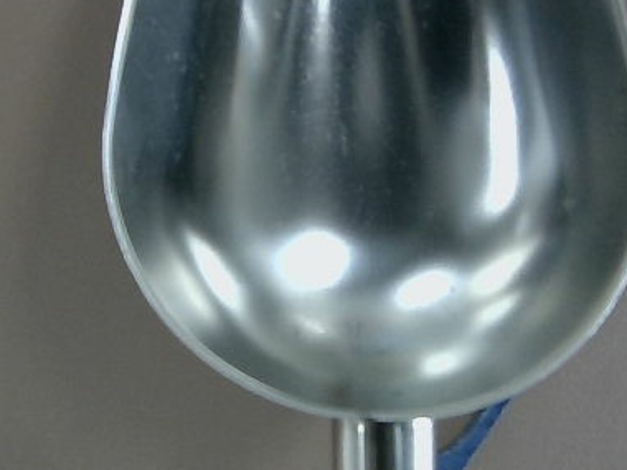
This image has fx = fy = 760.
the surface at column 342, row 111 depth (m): 0.13
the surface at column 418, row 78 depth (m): 0.14
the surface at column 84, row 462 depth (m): 0.23
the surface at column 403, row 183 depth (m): 0.13
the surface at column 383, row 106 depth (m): 0.13
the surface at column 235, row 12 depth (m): 0.14
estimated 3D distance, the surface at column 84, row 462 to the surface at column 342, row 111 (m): 0.15
